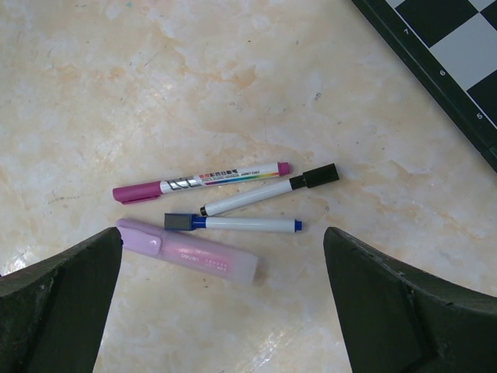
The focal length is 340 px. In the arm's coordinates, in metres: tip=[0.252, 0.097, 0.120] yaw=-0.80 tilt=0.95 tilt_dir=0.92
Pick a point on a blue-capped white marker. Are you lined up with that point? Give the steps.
Blue-capped white marker: at (179, 221)
Going straight down, the gripper lands at: (252, 226)
Error right in the picture ≈ -0.055 m
Error up in the picture ≈ 0.002 m
Picture right, in the arm's axes = (cos(yaw), sin(yaw)) = (cos(-0.80), sin(-0.80)) = (0.697, -0.717)
Picture up, in the arm's axes = (-sin(yaw), cos(yaw)) = (0.717, 0.697)
Move = error right · picture right + error up · picture up = -0.055 · (0.697, -0.717) + 0.002 · (0.717, 0.697) = (-0.037, 0.041) m
Goal = tip + move = (0.252, 0.097) + (-0.037, 0.041) = (0.215, 0.138) m
Length of the move = √((-0.037)² + 0.041²) = 0.055 m
Lined up (within 0.02 m)? 0.055 ≥ 0.02, so no
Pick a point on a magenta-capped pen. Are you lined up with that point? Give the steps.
Magenta-capped pen: at (129, 194)
Going straight down, the gripper lands at: (252, 226)
Error right in the picture ≈ -0.099 m
Error up in the picture ≈ 0.024 m
Picture right, in the arm's axes = (cos(yaw), sin(yaw)) = (cos(-0.80), sin(-0.80)) = (0.697, -0.717)
Picture up, in the arm's axes = (-sin(yaw), cos(yaw)) = (0.717, 0.697)
Move = error right · picture right + error up · picture up = -0.099 · (0.697, -0.717) + 0.024 · (0.717, 0.697) = (-0.052, 0.088) m
Goal = tip + move = (0.252, 0.097) + (-0.052, 0.088) = (0.200, 0.185) m
Length of the move = √((-0.052)² + 0.088²) = 0.102 m
Lined up (within 0.02 m)? 0.102 ≥ 0.02, so no
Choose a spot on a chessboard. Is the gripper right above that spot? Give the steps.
Chessboard: at (477, 47)
Going straight down, the gripper lands at: (252, 226)
Error right in the picture ≈ 0.145 m
Error up in the picture ≈ 0.115 m
Picture right, in the arm's axes = (cos(yaw), sin(yaw)) = (cos(-0.80), sin(-0.80)) = (0.697, -0.717)
Picture up, in the arm's axes = (-sin(yaw), cos(yaw)) = (0.717, 0.697)
Move = error right · picture right + error up · picture up = 0.145 · (0.697, -0.717) + 0.115 · (0.717, 0.697) = (0.184, -0.024) m
Goal = tip + move = (0.252, 0.097) + (0.184, -0.024) = (0.436, 0.073) m
Length of the move = √(0.184² + (-0.024)²) = 0.186 m
Lined up (within 0.02 m)? 0.186 ≥ 0.02, so no
